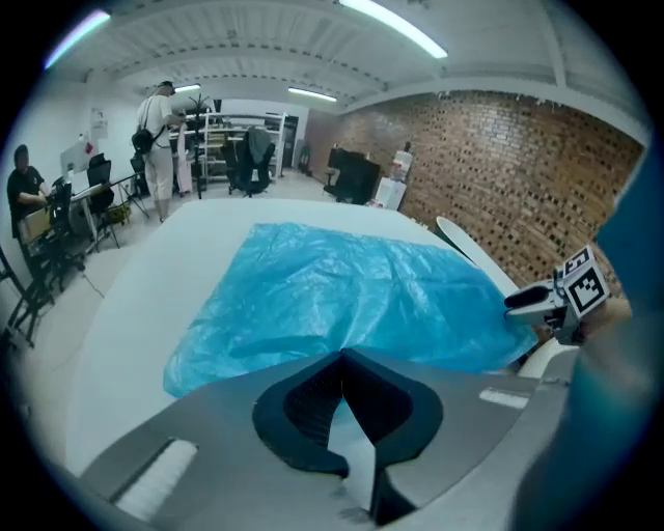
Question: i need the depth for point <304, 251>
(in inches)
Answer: 8.9

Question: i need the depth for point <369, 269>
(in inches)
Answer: 9.0

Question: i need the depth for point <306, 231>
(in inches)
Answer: 10.7

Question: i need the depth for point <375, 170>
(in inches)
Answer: 99.4

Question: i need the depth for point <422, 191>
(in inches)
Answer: 74.6

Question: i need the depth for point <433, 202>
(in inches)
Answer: 70.4

